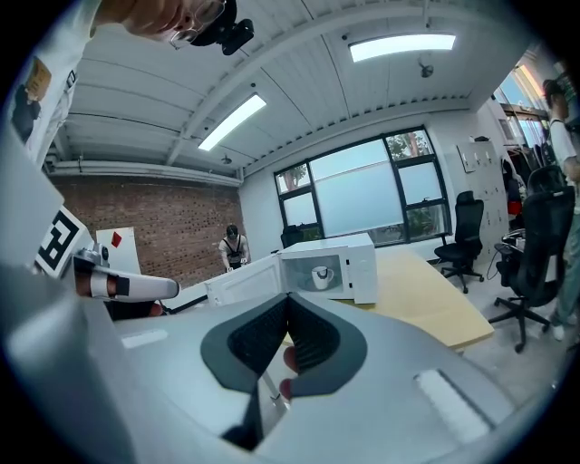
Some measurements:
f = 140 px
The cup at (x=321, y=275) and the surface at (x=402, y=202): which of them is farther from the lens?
the surface at (x=402, y=202)

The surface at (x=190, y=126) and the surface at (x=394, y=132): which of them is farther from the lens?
the surface at (x=394, y=132)

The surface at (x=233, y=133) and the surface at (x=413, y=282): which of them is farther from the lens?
the surface at (x=233, y=133)

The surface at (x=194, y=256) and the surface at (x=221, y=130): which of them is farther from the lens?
the surface at (x=194, y=256)

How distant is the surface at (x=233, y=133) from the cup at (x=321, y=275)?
2.63 m

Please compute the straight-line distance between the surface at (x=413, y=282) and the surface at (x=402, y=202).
2.28 m

